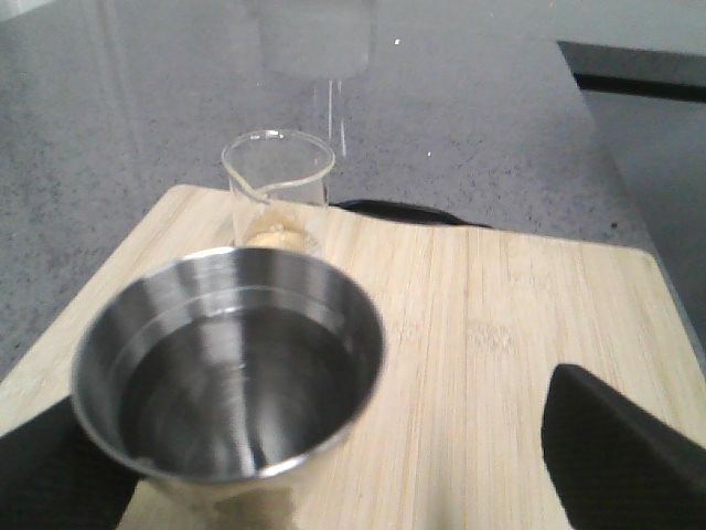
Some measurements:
distance from camera to the spot at column 146, row 125?
Options: 41.8 centimetres | 21.6 centimetres
Answer: 41.8 centimetres
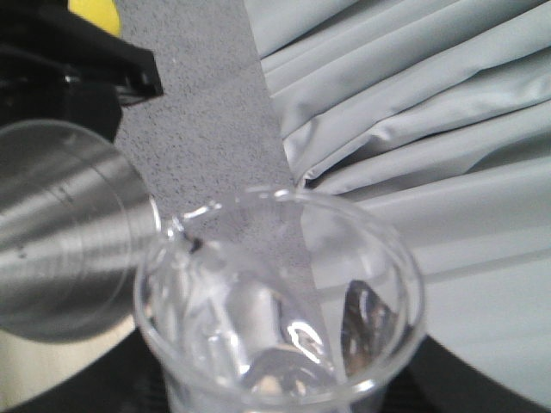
distance from camera to the spot at column 115, row 393?
Options: 4.2 centimetres | 6.6 centimetres
Answer: 6.6 centimetres
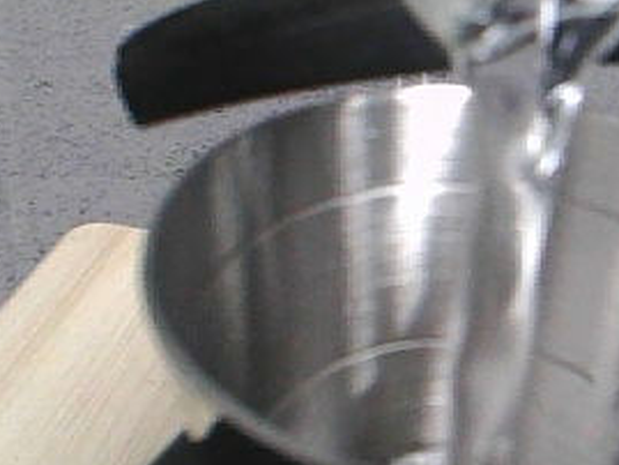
distance from camera to the spot at column 463, row 362?
Options: 7.4 centimetres | 3.8 centimetres | 27.8 centimetres | 14.3 centimetres
Answer: 14.3 centimetres
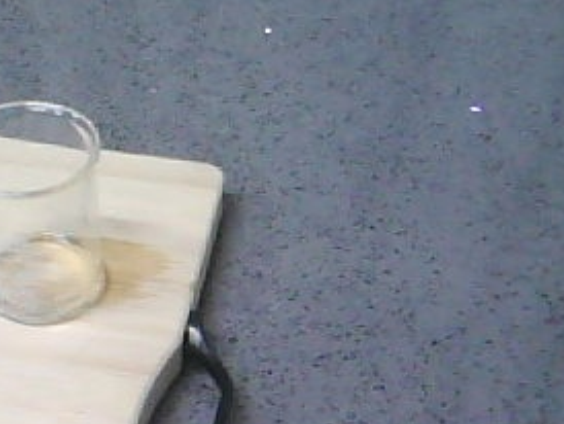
distance from camera to the spot at column 297, row 27?
Options: 88.0 centimetres | 54.1 centimetres
Answer: 54.1 centimetres
